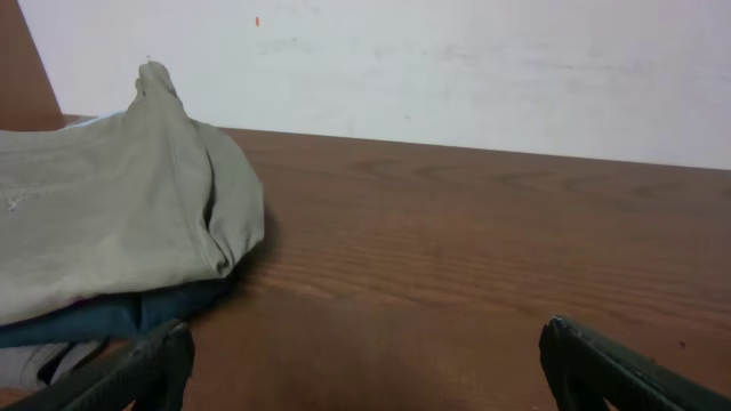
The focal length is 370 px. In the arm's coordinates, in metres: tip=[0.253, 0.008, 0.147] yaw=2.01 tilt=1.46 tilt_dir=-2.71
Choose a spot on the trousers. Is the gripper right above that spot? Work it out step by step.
Trousers: at (109, 217)
Spot straight below the gripper: below the picture
Offset right in the picture ~ -0.182 m
Offset up in the picture ~ 0.160 m
Picture right, in the arm's axes = (cos(yaw), sin(yaw)) = (cos(2.01), sin(2.01)) = (-0.425, 0.905)
Picture up, in the arm's axes = (-sin(yaw), cos(yaw)) = (-0.905, -0.425)
Move = offset right * picture right + offset up * picture up = -0.182 * (-0.425, 0.905) + 0.160 * (-0.905, -0.425) = (-0.067, -0.233) m
New position = tip + move = (0.253, 0.008) + (-0.067, -0.233) = (0.186, -0.225) m
Length of the move = sqrt((-0.067)**2 + (-0.233)**2) = 0.242 m
Lined up (within 0.02 m)? 0.242 >= 0.02, so no
